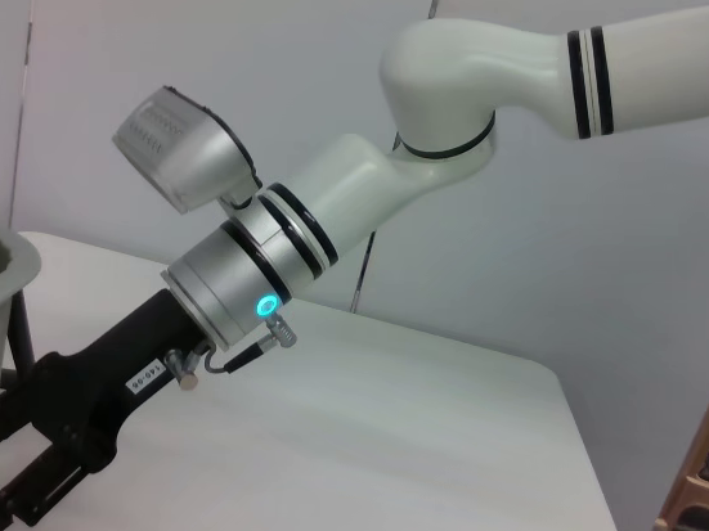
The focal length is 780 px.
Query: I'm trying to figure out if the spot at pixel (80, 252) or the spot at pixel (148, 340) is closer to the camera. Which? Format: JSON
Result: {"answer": "spot at pixel (148, 340)"}
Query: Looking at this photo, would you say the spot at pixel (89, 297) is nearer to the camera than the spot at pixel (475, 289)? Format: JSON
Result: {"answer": true}
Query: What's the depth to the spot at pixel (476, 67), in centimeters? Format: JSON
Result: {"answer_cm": 39.0}
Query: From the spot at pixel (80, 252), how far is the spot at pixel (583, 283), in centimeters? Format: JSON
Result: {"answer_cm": 50.9}
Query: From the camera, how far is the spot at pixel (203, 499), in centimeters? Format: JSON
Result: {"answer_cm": 46.6}
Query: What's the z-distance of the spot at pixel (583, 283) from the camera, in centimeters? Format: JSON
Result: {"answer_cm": 80.6}
